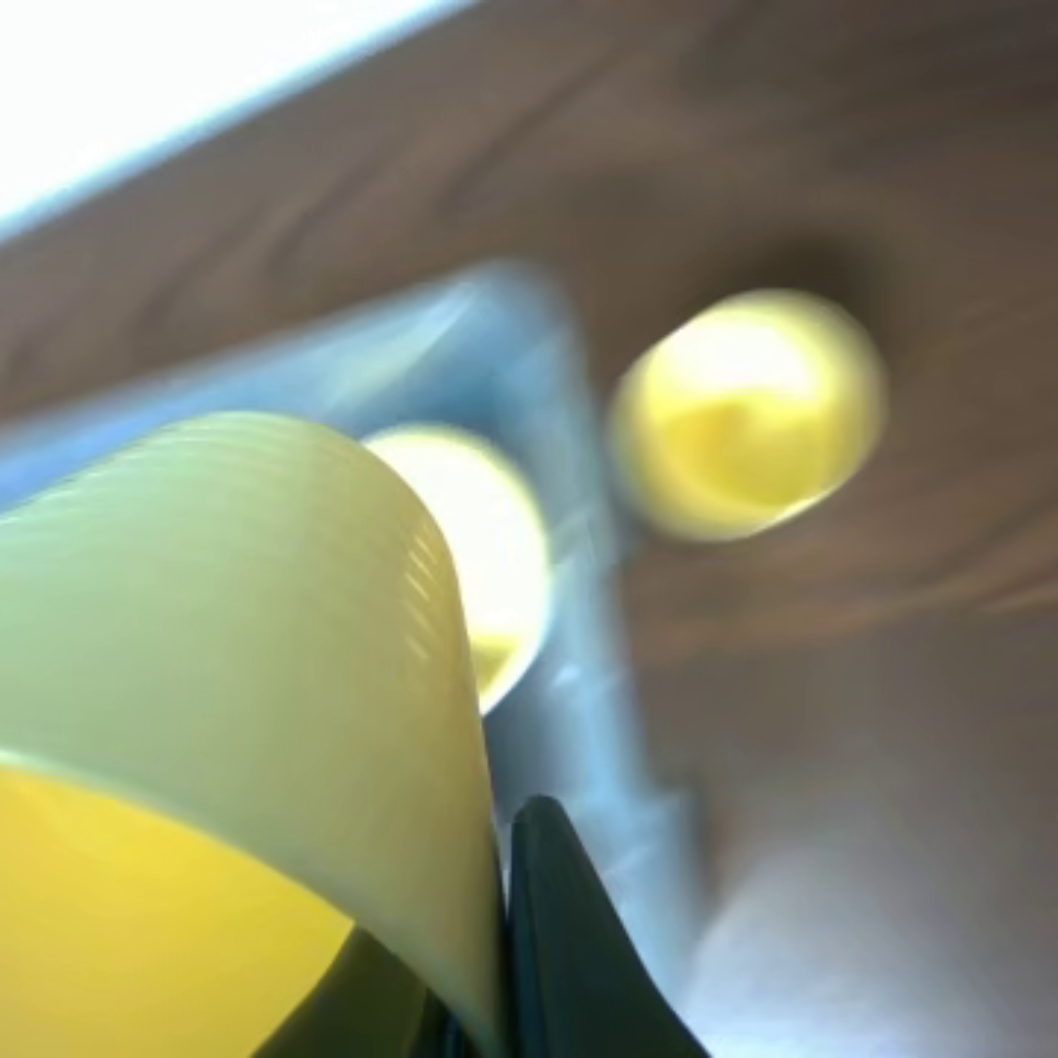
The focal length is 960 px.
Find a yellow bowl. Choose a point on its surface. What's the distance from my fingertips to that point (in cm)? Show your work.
Where the fingertips would meet: at (480, 875), depth: about 9.5 cm
Yellow bowl: at (747, 401), depth: about 39.5 cm
Ahead = object depth - fingertip depth = 39.5 - 9.5 = 30.0 cm
Right of the fingertips: about 11.0 cm
Down from the fingertips: about -8.6 cm
Straight-line distance = sqrt(ahead^2 + right^2 + down^2) = sqrt(30.0^2 + 11.0^2 + (-8.6)^2) = 33.1 cm
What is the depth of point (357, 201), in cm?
49.9
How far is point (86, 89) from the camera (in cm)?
51.0
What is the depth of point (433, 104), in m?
0.484
